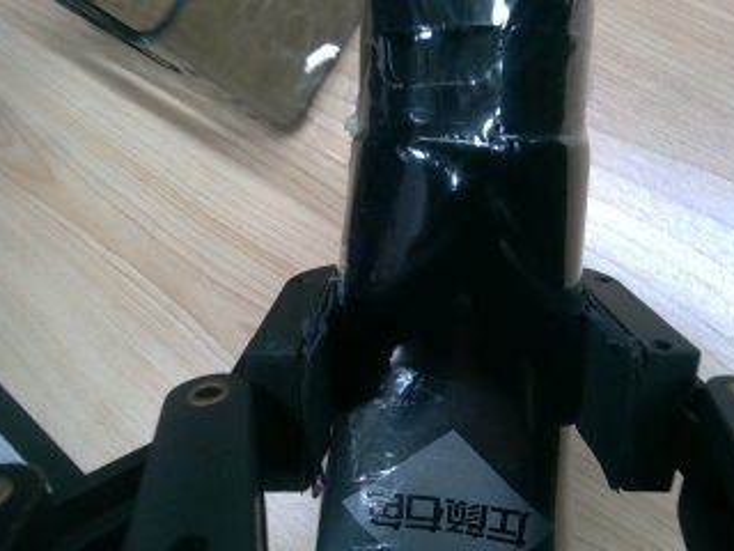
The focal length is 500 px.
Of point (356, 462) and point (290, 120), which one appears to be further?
point (290, 120)

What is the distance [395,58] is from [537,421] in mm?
60

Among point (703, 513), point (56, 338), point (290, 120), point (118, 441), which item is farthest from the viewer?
point (56, 338)

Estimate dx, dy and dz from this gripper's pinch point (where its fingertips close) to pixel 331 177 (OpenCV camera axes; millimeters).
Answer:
(-32, -46, 92)

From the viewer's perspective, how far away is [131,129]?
0.247m

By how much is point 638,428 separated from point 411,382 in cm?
3.4

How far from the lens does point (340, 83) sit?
8.13 inches

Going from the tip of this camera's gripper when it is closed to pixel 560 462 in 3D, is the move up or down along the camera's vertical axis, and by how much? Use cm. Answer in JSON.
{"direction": "down", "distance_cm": 2.4}

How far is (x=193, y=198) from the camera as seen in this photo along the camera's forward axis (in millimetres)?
229

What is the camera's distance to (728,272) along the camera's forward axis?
0.148 m

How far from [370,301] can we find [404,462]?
2.6 cm

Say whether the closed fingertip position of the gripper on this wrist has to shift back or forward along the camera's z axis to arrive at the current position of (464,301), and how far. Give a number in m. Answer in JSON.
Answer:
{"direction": "back", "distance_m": 0.036}

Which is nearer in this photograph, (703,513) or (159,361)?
(703,513)

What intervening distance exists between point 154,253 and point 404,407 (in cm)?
18.8

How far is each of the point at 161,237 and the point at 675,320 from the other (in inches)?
8.26

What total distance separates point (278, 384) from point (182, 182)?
185 millimetres

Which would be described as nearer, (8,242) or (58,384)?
(58,384)

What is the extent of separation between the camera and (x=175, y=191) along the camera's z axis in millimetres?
233

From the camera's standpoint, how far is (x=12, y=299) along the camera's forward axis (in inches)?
10.40

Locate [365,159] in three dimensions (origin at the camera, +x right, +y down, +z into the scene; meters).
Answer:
(0.000, -0.018, 0.079)

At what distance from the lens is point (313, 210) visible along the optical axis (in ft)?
0.674

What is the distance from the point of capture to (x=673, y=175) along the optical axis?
0.513ft

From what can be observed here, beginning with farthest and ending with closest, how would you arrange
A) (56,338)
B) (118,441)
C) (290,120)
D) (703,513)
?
(56,338) → (118,441) → (290,120) → (703,513)

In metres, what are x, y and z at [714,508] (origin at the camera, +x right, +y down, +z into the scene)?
(0.044, 0.029, 0.059)

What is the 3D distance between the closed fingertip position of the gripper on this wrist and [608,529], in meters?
0.105

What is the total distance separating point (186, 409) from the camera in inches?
2.56

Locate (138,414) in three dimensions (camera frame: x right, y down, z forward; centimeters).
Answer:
(-10.0, 6.1, 22.7)
